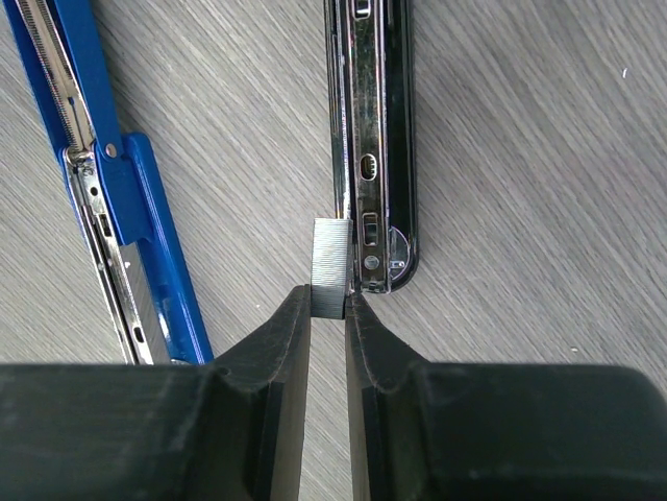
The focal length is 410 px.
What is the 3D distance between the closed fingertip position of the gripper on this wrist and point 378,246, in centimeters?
2.9

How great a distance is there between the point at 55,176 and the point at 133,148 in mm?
58

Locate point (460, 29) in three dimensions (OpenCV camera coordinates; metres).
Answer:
(0.047, -0.083, 0.153)

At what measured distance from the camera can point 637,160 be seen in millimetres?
157

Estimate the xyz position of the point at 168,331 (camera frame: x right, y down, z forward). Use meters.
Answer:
(-0.088, 0.043, 0.215)

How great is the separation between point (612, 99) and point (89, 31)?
20.7cm

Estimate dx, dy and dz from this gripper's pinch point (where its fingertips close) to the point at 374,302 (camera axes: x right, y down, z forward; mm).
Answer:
(22, 7, 49)

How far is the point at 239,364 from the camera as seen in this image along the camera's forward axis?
7.9 cm

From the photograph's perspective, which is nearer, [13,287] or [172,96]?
[172,96]

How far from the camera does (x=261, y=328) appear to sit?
0.341ft

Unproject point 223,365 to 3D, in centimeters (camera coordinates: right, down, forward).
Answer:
(-2.2, 2.2, 7.9)

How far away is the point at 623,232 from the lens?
0.546ft

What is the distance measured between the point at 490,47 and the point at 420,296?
0.108 metres

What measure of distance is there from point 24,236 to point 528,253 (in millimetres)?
261

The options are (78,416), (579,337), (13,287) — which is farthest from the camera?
(13,287)

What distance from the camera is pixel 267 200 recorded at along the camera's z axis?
19.1cm

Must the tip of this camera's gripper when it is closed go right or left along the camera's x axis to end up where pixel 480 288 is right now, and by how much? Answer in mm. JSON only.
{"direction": "right", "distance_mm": 69}

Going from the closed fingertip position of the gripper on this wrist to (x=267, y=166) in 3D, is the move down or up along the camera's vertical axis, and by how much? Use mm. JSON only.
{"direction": "up", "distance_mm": 56}

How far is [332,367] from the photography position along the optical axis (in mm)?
216

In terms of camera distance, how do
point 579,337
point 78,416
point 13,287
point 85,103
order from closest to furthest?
point 78,416
point 85,103
point 579,337
point 13,287

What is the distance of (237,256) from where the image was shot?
0.204 meters

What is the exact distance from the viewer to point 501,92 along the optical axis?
157 millimetres

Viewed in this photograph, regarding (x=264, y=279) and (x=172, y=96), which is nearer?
(x=172, y=96)

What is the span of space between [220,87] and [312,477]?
223 millimetres

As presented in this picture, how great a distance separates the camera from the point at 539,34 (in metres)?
0.149
